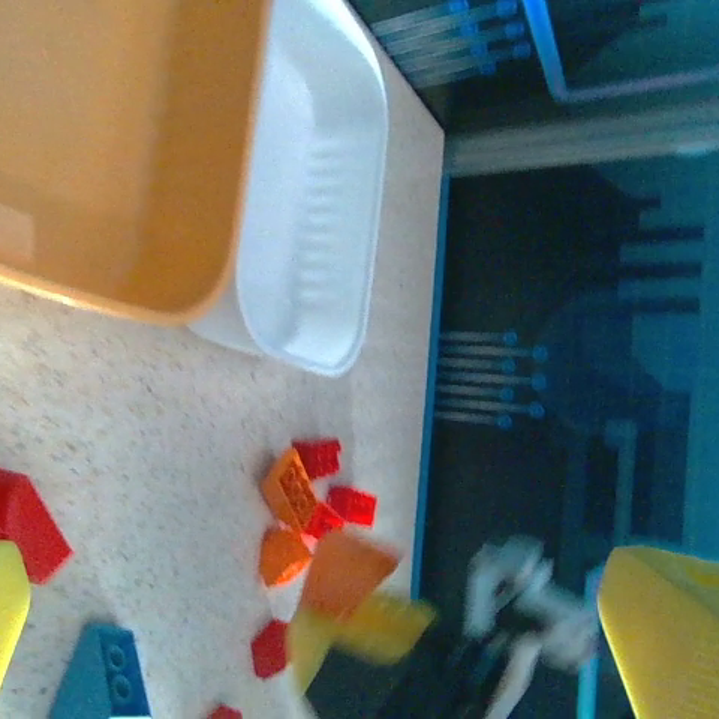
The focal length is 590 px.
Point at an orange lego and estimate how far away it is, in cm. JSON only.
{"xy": [288, 493], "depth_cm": 44.4}
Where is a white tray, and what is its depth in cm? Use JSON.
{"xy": [294, 306], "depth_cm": 45.6}
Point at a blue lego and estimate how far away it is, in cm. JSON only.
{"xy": [101, 688], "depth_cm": 28.6}
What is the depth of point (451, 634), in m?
0.301
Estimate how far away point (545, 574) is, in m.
0.273
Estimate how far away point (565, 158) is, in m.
0.747
